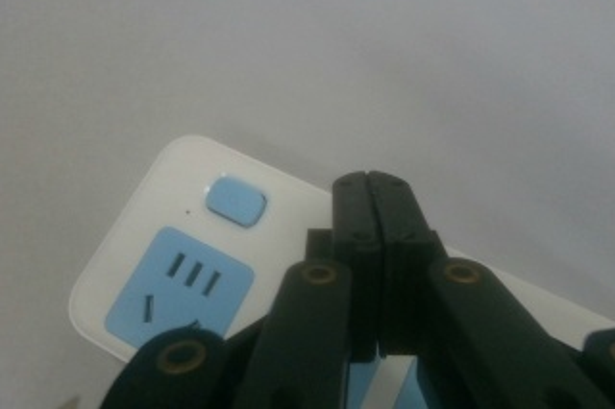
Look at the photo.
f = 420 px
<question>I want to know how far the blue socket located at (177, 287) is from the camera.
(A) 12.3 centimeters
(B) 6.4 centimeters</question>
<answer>(A) 12.3 centimeters</answer>
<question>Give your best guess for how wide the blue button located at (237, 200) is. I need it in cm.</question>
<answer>1.3 centimeters</answer>
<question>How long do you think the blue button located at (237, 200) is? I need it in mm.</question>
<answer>19 millimeters</answer>
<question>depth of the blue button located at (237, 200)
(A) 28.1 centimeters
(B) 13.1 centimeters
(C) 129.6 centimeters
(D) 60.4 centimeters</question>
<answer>(B) 13.1 centimeters</answer>
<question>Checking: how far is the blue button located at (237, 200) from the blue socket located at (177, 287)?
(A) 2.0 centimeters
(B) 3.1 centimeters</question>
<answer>(B) 3.1 centimeters</answer>
